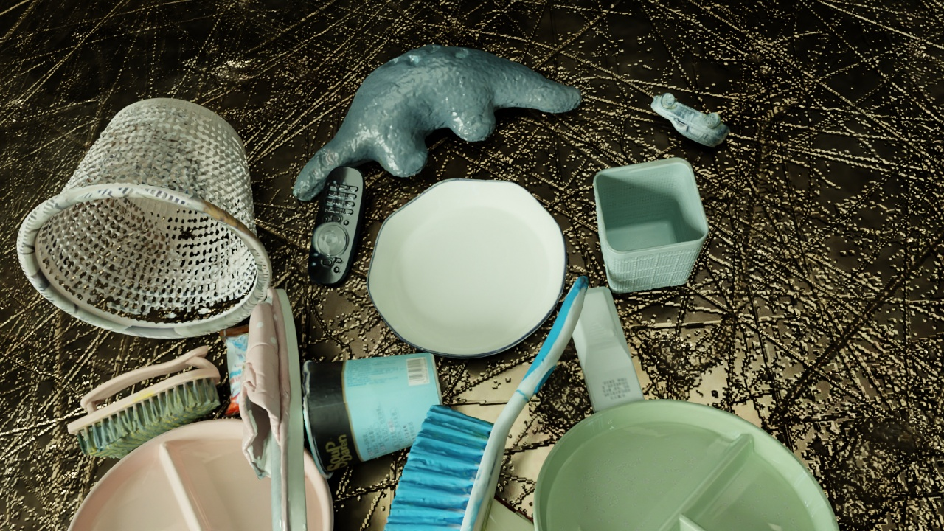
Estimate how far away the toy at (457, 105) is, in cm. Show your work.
Opposite edges: (295, 196), (566, 85)
Physical size ≈ 34.2 cm
Apparent size = √((566 − 295)² + (196 − 85)²) = 293 px
Focal length ≈ 680 px
Depth = focal length × physical size / apparent size = 680 × 34.2 / 293 = 79.4 cm
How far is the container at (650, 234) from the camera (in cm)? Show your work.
Opposite edges: (642, 162), (663, 287)
Physical size ≈ 12.2 cm
Apparent size = √((663 − 642)² + (287 − 162)²) = 127 px
Depth = focal length × physical size / apparent size = 680 × 12.2 / 127 = 65.3 cm
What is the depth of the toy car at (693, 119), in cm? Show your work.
Opposite edges: (650, 104), (726, 136)
Physical size ≈ 9.1 cm
Apparent size = √((726 − 650)² + (136 − 104)²) = 82 px
Depth = focal length × physical size / apparent size = 680 × 9.1 / 82 = 75.5 cm
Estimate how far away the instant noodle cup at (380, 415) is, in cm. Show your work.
Opposite edges: (303, 403), (441, 403)
Physical size ≈ 12.9 cm
Apparent size = 441 − 303 = 138 px
Depth = focal length × physical size / apparent size = 680 × 12.9 / 138 = 63.6 cm
